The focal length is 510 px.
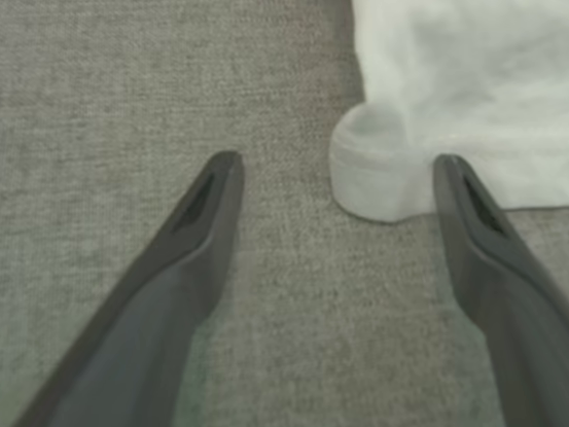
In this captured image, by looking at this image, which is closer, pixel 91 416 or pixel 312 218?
pixel 91 416

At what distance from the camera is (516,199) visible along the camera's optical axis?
105mm

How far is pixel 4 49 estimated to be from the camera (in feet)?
0.376

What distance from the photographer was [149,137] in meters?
0.108

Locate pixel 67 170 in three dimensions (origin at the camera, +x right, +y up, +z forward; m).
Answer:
(-0.044, 0.009, 0.104)

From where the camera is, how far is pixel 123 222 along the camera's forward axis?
0.101 m

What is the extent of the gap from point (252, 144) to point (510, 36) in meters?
0.057

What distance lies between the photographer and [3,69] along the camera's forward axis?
113 millimetres

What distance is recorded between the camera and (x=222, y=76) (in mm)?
115

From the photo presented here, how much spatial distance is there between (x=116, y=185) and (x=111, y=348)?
0.042 metres

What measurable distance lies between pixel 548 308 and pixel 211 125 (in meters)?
0.074

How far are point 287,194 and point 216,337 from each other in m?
0.030

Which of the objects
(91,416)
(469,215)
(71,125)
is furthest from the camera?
(71,125)

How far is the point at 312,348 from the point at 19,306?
53mm

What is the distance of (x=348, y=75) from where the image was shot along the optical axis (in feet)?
0.382

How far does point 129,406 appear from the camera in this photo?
68 mm

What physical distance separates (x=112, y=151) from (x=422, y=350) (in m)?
0.073

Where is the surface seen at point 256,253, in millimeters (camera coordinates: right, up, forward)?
(-5, -7, 100)

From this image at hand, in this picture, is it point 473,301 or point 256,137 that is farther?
point 256,137

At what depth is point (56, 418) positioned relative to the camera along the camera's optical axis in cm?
6.4

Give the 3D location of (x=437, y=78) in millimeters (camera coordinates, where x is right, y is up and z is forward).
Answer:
(30, 26, 94)

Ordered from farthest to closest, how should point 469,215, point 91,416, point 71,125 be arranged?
point 71,125 → point 469,215 → point 91,416
